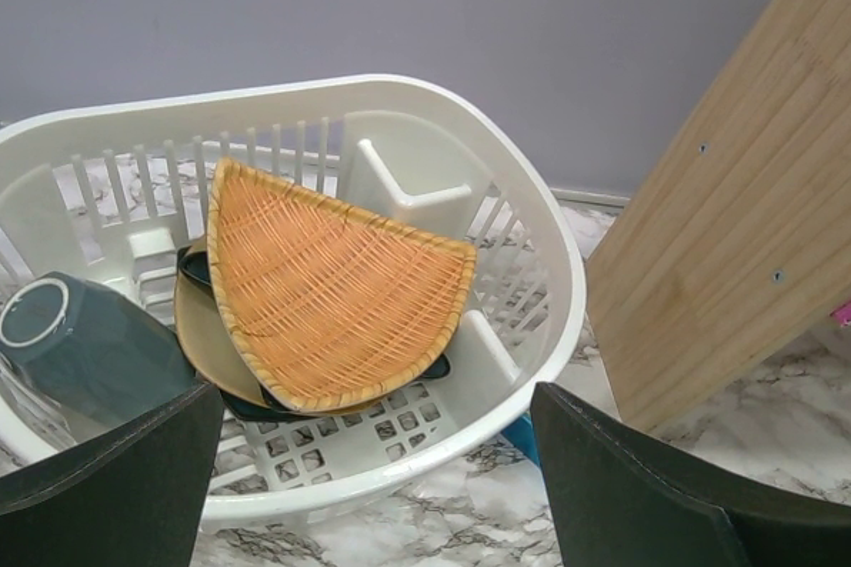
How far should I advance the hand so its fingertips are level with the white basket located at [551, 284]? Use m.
0.215
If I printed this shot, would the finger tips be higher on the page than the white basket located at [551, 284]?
no
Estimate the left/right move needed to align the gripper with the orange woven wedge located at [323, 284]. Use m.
left 0.055
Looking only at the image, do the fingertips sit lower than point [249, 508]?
no
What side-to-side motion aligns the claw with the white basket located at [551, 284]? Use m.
right 0.123
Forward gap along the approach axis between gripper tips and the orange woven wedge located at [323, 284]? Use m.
0.242
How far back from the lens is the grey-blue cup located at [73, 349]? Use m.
0.324
